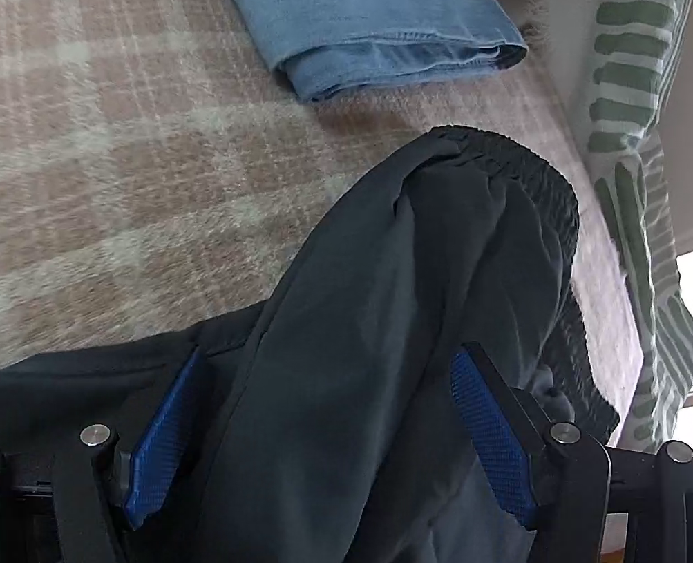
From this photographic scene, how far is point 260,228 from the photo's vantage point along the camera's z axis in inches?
5.57

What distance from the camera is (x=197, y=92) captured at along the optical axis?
0.441 ft

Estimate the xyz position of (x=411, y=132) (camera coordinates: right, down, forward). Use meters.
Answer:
(0.033, -0.075, 0.204)

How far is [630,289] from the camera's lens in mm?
429

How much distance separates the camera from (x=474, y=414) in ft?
0.323

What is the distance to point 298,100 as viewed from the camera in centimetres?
16.3

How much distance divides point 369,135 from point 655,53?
44.6 centimetres

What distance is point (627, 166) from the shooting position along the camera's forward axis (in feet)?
1.414

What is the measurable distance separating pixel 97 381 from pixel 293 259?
0.077m

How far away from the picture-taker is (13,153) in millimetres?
93

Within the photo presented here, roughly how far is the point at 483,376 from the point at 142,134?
0.123 metres

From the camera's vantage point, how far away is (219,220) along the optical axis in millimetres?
133

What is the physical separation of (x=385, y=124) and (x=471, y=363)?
131mm

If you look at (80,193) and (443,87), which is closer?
(80,193)

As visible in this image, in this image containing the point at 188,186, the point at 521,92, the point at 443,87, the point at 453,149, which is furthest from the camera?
the point at 521,92

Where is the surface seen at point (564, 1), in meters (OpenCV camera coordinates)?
(0.267, -0.325, 0.378)

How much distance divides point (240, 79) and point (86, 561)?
0.158m

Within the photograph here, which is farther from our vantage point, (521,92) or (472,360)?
(521,92)

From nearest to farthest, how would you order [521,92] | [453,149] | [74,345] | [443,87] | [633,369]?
[74,345] → [453,149] → [443,87] → [521,92] → [633,369]

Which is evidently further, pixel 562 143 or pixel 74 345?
pixel 562 143

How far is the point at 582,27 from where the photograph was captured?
391 millimetres

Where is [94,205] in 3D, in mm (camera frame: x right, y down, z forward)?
(-74, -21, 108)

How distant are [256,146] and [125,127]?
0.049 m
